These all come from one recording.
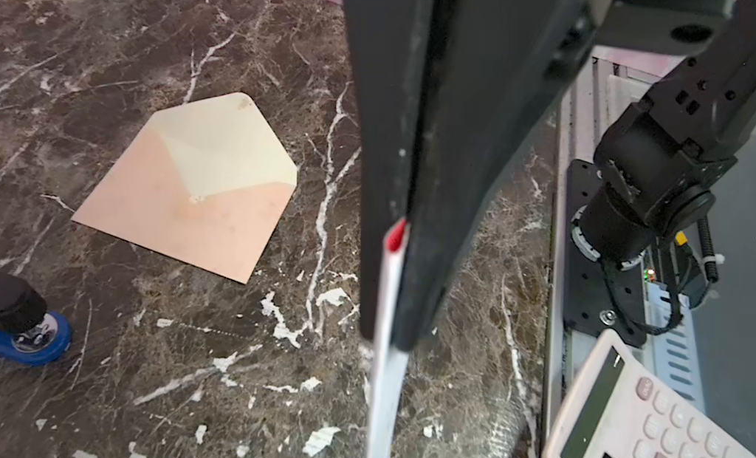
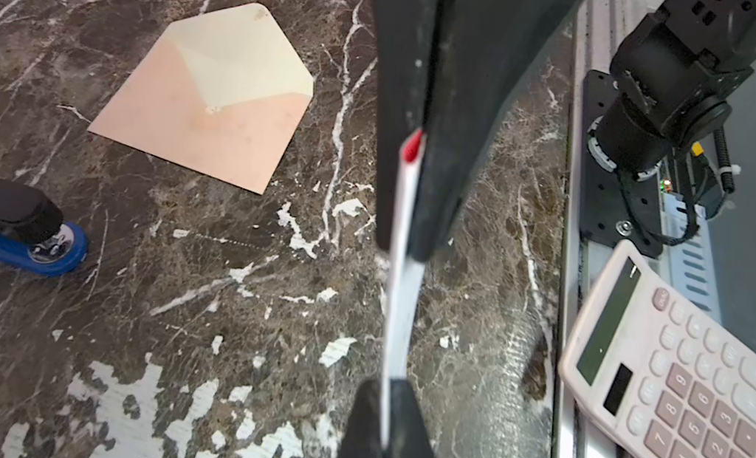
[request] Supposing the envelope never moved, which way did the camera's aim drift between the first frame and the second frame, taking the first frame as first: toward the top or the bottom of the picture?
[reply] The bottom
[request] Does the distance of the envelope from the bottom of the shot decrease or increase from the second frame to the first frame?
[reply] Decrease
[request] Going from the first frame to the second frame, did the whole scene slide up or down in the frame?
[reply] Up
